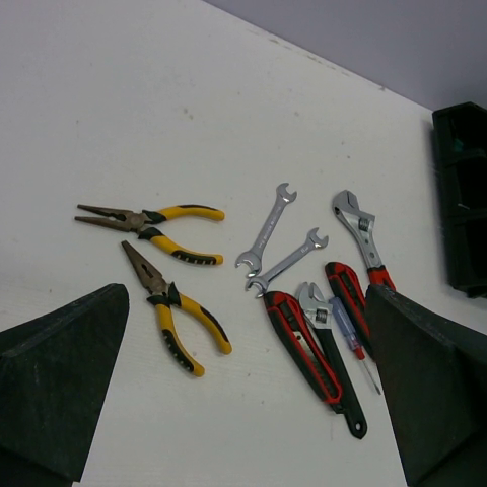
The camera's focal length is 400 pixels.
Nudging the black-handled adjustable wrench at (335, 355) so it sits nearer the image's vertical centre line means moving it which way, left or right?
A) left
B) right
A) left

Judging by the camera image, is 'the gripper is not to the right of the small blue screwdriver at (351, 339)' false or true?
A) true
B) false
A) true

